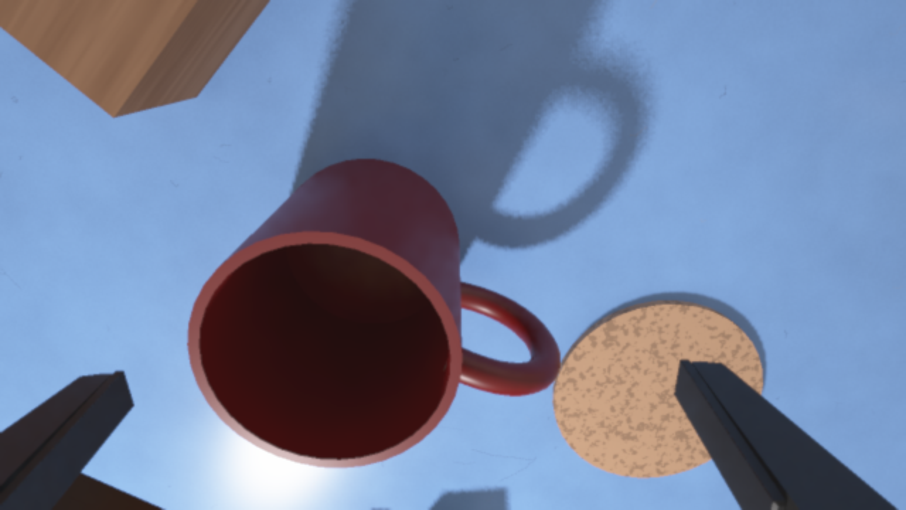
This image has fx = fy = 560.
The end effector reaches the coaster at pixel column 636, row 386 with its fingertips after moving 9.0 centimeters to the right, 8.8 centimeters down and 11.7 centimeters forward.
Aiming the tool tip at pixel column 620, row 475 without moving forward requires 8.9 centimeters to the right and 13.8 centimeters down.
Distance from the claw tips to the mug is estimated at 13.5 centimeters.
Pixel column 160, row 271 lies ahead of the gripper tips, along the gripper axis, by 12.4 centimeters.
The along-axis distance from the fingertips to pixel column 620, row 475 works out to 11.5 centimeters.
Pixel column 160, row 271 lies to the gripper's left.
